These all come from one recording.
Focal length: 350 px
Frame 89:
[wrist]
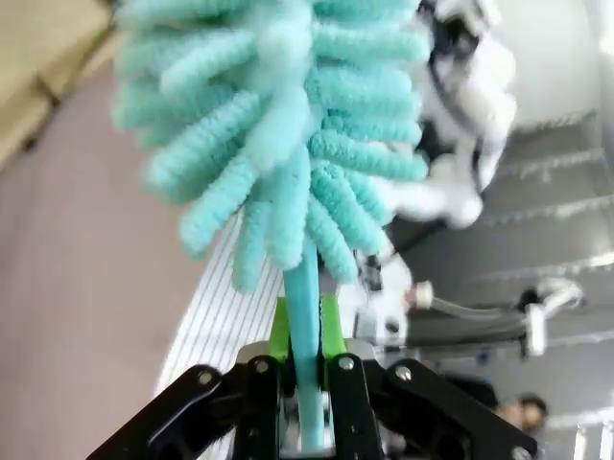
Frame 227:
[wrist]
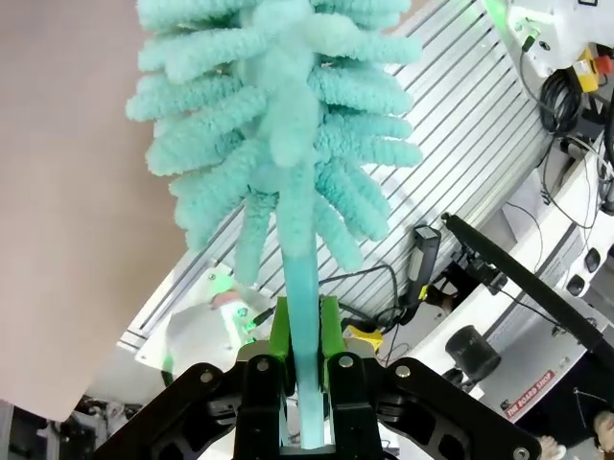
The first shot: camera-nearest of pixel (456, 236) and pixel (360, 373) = pixel (360, 373)
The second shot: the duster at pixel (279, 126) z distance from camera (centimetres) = 8.0
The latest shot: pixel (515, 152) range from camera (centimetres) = 60.2
